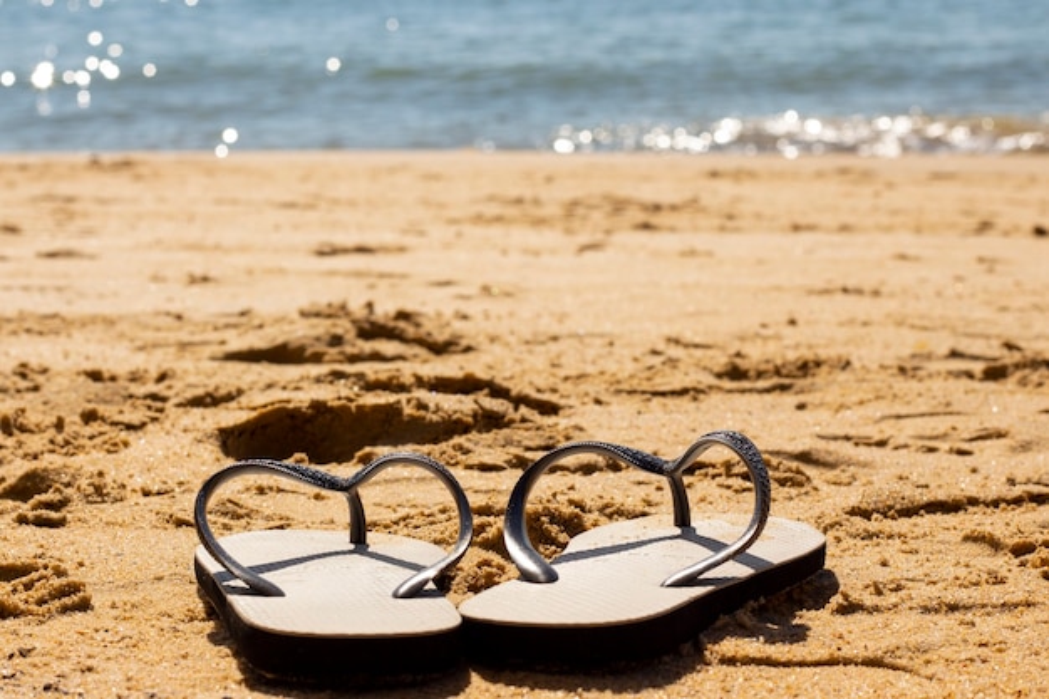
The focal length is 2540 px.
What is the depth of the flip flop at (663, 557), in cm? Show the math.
Endpoints: (465, 601), (816, 573)
Actual span: about 12.8 cm
Span in the image = sqrt((816 - 465)^2 + (601 - 573)^2) = 352 px
Distance from the camera = focal length * actual span / span in the image = 2540 * 12.8 / 352 = 92.4 cm
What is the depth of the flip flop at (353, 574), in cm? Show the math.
Endpoints: (194, 552), (465, 552)
Actual span: about 9.6 cm
Span in the image = 465 - 194 = 271 px
Distance from the camera = focal length * actual span / span in the image = 2540 * 9.6 / 271 = 90.0 cm
